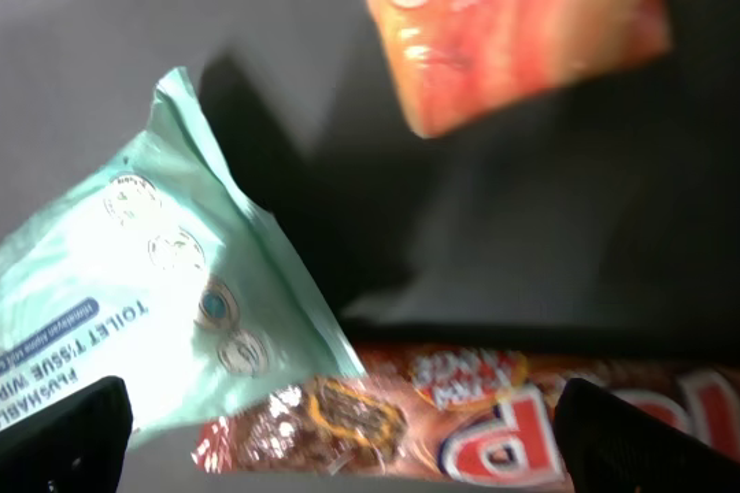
To guard the red wrapper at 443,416 against a sideways collision with the pale green packet at 148,288, on which side of the red wrapper should a bumper go, left or right?
=> left
Loading items starting from the right side of the image, is the pale green packet at 148,288 loaded after or before the red wrapper?
=> after
